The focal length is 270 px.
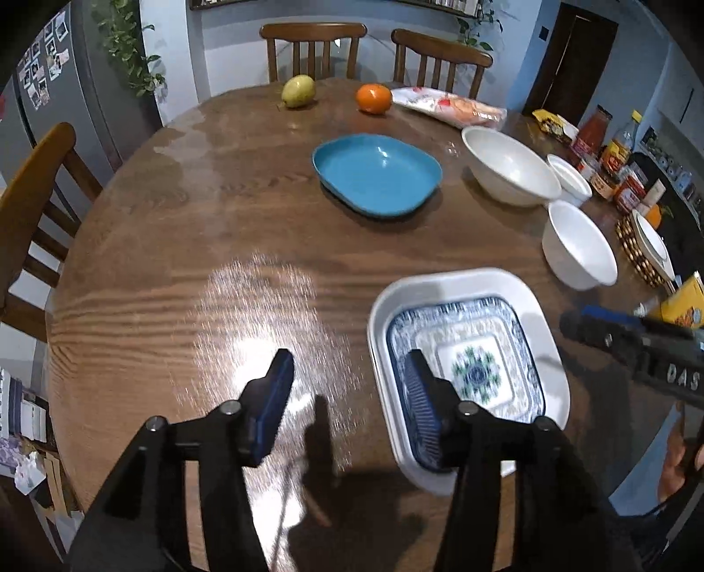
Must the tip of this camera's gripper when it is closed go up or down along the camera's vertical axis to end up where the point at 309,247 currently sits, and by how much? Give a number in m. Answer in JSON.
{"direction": "up", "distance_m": 0.069}

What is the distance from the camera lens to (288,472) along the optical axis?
0.451ft

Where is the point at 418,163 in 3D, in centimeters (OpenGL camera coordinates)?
(7.4, 14.2, -28.1)

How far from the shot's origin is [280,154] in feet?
0.993

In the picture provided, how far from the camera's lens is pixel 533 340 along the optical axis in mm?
185

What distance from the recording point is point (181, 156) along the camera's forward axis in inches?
11.79

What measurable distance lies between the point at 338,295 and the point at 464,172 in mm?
257

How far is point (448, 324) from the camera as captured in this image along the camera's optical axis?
19.1 cm

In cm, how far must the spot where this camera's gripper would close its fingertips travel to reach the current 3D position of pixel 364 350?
5.7

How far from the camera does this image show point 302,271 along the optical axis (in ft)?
0.706

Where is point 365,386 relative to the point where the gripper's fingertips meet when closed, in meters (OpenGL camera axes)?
(0.009, -0.032, -0.042)

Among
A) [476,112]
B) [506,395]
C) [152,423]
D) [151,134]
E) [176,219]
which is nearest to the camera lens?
[152,423]

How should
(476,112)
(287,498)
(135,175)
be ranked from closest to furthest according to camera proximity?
(287,498) → (135,175) → (476,112)

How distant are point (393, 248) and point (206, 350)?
0.578 ft

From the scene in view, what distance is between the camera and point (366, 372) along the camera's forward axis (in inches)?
6.99

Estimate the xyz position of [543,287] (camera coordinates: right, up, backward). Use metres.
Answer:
(0.199, 0.000, -0.232)

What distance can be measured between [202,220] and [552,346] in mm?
339

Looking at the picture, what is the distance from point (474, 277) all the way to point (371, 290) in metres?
0.083

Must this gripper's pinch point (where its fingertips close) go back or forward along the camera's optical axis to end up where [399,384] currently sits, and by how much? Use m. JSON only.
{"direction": "forward", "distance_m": 0.033}

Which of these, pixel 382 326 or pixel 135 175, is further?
pixel 135 175

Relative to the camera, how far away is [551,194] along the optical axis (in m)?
0.248

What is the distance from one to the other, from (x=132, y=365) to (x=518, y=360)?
1.013 feet

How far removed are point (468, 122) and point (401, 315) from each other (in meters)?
0.382

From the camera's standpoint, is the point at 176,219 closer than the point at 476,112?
Yes

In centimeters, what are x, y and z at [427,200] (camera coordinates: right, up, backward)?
(8.1, 9.5, -27.7)

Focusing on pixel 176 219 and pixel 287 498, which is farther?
pixel 176 219

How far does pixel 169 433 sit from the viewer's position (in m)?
0.063
